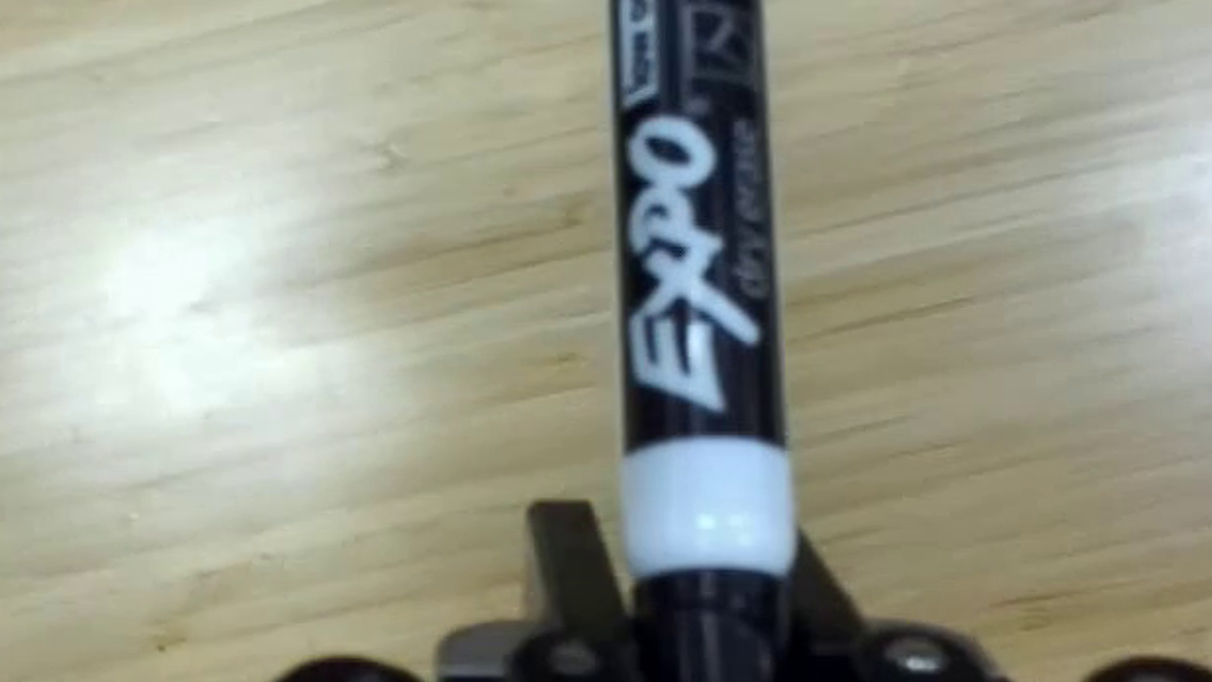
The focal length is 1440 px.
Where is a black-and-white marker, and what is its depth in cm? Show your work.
Pixel: (699, 347)
Endpoints: (618, 183), (770, 175)
Apparent size = √((770 − 618)² + (183 − 175)²) = 152 px
Real size ≈ 1.6 cm
Distance from the camera = focal length × real size ÷ apparent size = 1440 × 1.6 ÷ 152 = 15.2 cm
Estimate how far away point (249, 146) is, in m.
0.327
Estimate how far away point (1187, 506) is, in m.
0.330
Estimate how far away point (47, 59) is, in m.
0.327
